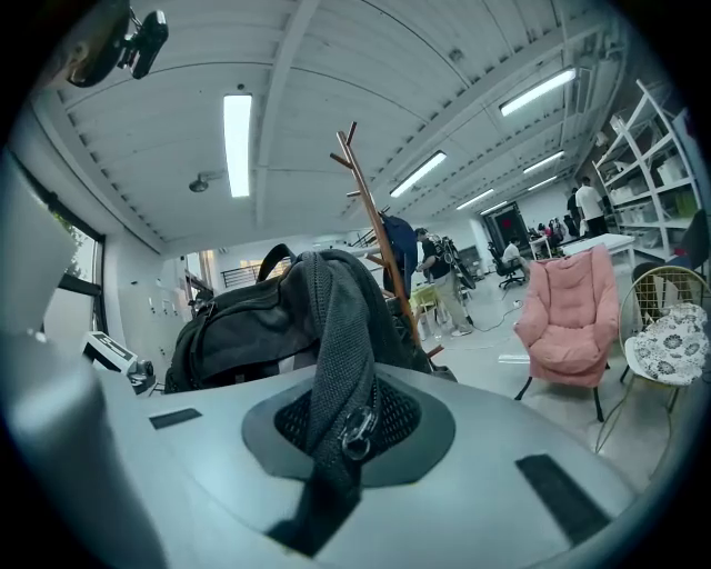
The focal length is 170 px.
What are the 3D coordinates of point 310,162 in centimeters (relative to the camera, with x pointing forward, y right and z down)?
(193.7, -60.4, -162.1)

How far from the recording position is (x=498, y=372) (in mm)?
1153

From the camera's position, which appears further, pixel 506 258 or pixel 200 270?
pixel 200 270

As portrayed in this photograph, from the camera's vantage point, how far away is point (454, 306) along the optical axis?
232.5 centimetres

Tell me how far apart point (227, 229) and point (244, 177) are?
1653 mm

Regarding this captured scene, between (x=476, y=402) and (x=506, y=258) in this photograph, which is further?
(x=506, y=258)

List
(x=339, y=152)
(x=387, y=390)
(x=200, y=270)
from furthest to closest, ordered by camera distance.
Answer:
(x=200, y=270)
(x=339, y=152)
(x=387, y=390)

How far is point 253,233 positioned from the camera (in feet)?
10.157

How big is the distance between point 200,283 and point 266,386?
18.446 ft

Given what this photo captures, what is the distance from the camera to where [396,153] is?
2.208 m

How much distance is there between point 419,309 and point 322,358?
263.8cm

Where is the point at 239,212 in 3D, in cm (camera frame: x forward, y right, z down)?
(231.0, -190.0, -115.0)

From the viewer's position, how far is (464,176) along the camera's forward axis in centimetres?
308.5

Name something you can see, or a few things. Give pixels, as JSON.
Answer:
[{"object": "backpack", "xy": [233, 322]}]

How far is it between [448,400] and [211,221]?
337.7 centimetres

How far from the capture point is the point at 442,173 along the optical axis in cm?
299.3

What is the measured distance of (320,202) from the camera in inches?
118.25

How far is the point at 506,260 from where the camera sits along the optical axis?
2.869m
